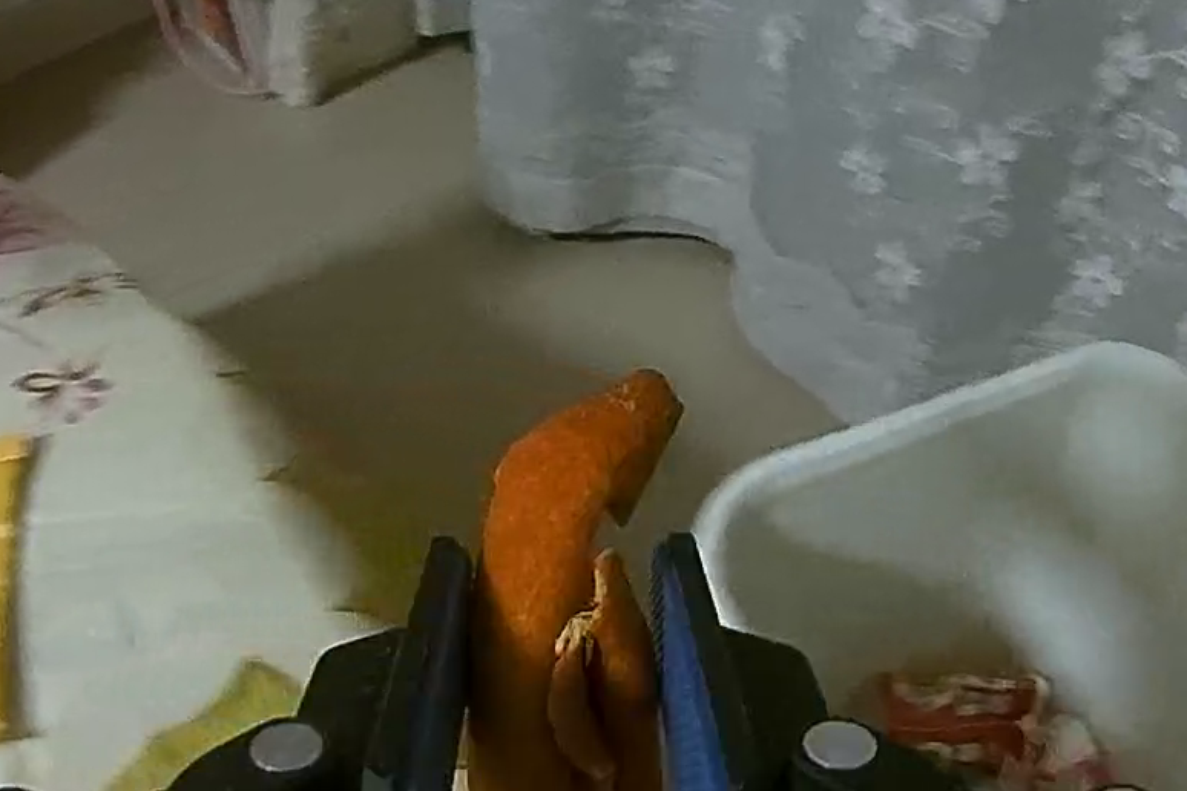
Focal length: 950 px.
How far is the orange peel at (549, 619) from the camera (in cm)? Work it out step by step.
Actual span ≈ 2.0 cm
Endpoints: (473, 616), (648, 625)
Span in the image = √((648 - 473)² + (625 - 616)²) = 175 px
Distance = focal length · actual span / span in the image = 950 · 2.0 / 175 = 10.9 cm
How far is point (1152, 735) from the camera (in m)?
0.355
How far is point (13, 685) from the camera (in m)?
0.248
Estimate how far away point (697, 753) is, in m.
0.079
